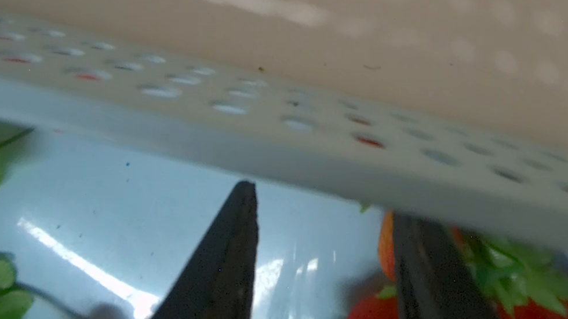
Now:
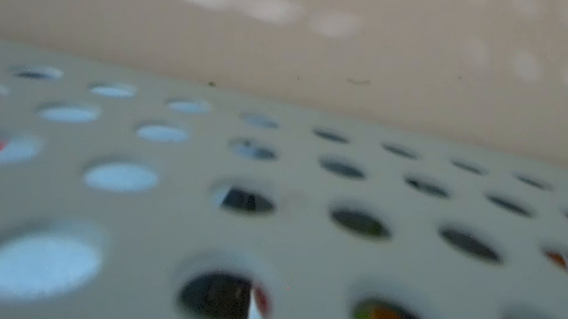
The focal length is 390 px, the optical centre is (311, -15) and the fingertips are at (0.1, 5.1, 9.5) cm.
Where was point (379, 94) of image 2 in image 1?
[389, 80]
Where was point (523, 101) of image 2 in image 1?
[505, 89]
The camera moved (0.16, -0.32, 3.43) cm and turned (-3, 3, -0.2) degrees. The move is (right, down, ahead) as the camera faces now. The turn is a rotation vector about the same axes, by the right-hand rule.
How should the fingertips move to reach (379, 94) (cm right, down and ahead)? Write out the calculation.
Match in image 1: (389, 80)
Lens distortion: small
With the camera's turn undone = (389, 80) rotated by (3, -3, 0.2) degrees = (367, 58)
Parallax in y = 58 - 94 = -36 px
Pixels from centre = 58 - (-15) = 73 px
Depth = (focal length · move down - pixels from centre · move ahead) / parallax = (390 · (-0.32) - 73 · 3.43) / (-36) = (-124.8 - 250.39) / (-36) = -375.19 / (-36) = 10.4 cm
Right of the camera ≈ 1.8 cm
Down from the camera ≈ 2.7 cm
From the fingertips = (right, down, depth) - fingertips = (1.8, 2.7, 10.4) - (0.1, 5.1, 9.5) = (1.7, -2.4, 0.9) cm
Would closing now pinch that exact spot? no
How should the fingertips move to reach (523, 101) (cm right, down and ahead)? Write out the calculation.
Match in image 1: (505, 89)
Lens distortion: small
With the camera's turn undone = (505, 89) rotated by (3, -3, 0.2) degrees = (478, 66)
Parallax in x = 478 - 523 = -45 px
Pixels from centre = 478 - 311 = 167 px
Depth = (focal length · move right - pixels from centre · move ahead) / parallax = (390 · 0.16 - 167 · 3.43) / (-45) = (62.4 - 572.81) / (-45) = -510.41 / (-45) = 11.3 cm
Right of the camera ≈ 6.1 cm
Down from the camera ≈ 3.1 cm
From the fingertips = (right, down, depth) - fingertips = (6.1, 3.1, 11.3) - (0.1, 5.1, 9.5) = (6.0, -2.0, 1.8) cm
Would closing now pinch that exact spot? no
